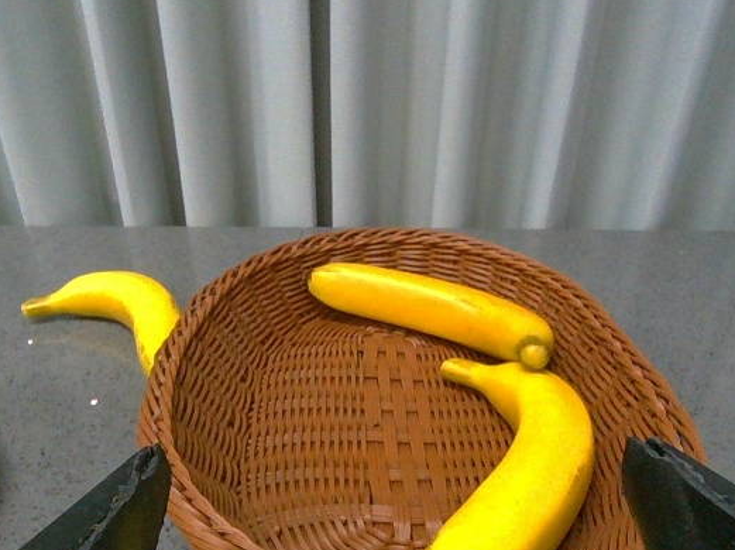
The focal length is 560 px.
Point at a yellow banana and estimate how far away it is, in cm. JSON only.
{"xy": [463, 315], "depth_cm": 36.8}
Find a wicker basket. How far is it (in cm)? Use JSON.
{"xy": [309, 425], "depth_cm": 32.5}
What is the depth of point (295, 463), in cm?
29.7
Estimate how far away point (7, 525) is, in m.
0.279
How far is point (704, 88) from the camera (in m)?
0.568
